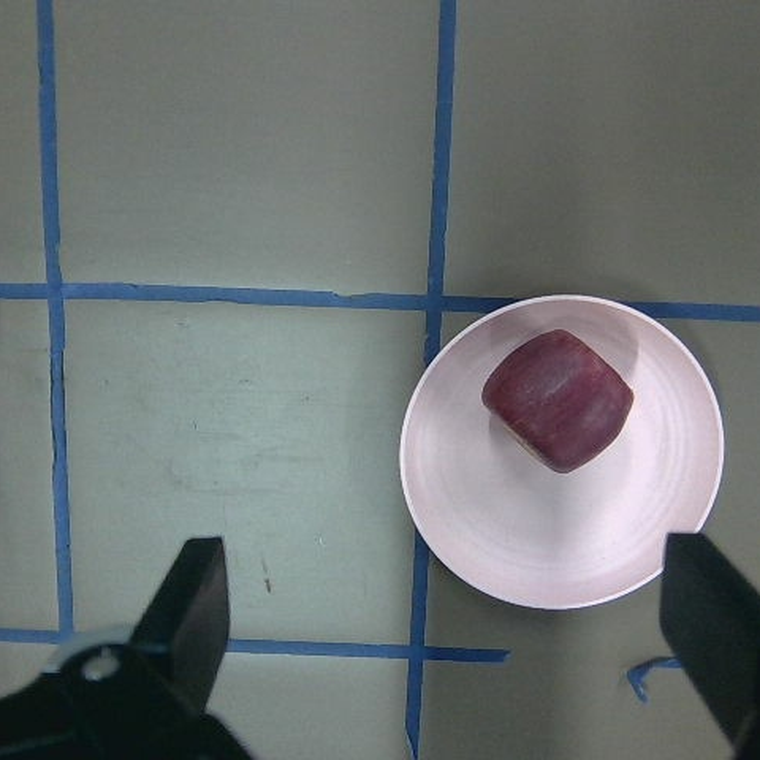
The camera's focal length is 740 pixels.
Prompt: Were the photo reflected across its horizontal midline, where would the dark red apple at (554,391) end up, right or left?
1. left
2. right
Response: 2

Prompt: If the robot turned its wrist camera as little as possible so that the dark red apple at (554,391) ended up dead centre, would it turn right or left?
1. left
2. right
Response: 2

